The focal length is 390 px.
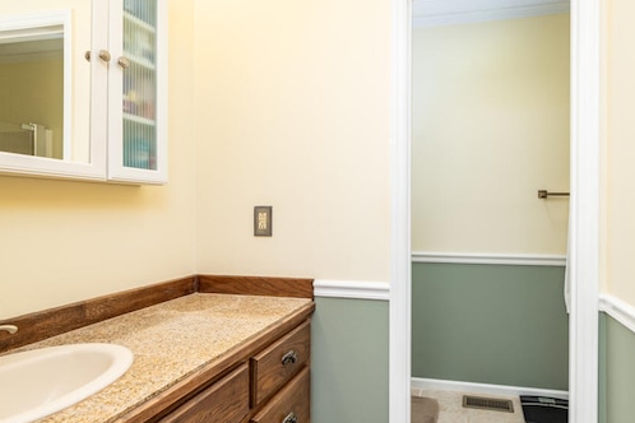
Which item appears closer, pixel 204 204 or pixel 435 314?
pixel 204 204

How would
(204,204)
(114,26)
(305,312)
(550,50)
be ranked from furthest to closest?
(550,50)
(204,204)
(305,312)
(114,26)

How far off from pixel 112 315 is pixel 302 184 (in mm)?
796

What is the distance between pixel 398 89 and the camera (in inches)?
57.2

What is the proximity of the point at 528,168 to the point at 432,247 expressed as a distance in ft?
2.61

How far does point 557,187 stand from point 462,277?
825 mm

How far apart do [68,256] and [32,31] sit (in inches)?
24.0

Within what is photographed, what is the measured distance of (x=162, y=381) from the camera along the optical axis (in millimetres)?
794

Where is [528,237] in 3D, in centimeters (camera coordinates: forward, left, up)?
(240, -135, -17)

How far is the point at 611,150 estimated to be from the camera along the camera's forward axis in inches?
49.9

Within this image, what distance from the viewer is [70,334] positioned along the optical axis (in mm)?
1135

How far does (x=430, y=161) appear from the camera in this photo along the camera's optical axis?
2.60 meters

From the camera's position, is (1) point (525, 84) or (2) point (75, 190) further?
(1) point (525, 84)

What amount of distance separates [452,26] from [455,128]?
0.70m

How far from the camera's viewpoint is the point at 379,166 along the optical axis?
1489 millimetres

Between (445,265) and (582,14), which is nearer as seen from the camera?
(582,14)

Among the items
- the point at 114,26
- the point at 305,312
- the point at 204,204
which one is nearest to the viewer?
the point at 114,26

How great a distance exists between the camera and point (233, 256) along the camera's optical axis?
5.53ft

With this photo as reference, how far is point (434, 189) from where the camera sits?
2603mm

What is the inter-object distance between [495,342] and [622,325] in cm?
142

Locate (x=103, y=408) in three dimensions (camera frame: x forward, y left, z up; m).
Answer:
(0.69, 0.36, -0.33)

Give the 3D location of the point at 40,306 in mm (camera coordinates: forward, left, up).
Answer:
(1115, 747, -256)

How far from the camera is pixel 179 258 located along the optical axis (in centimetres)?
165
